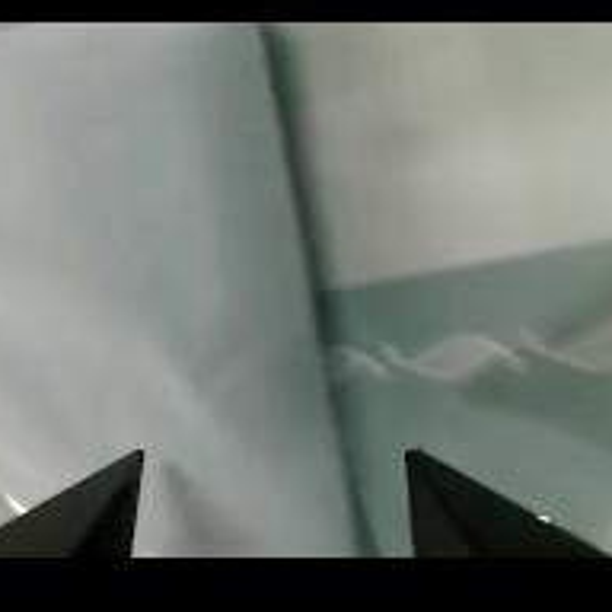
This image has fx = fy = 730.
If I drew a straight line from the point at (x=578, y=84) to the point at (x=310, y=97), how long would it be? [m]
About 0.060 metres

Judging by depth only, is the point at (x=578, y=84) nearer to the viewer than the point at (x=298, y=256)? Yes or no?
Yes

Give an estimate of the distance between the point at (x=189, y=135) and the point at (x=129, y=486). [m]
About 0.094 metres

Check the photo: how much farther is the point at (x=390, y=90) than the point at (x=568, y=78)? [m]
About 0.023 metres

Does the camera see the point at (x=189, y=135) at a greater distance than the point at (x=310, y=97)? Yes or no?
Yes

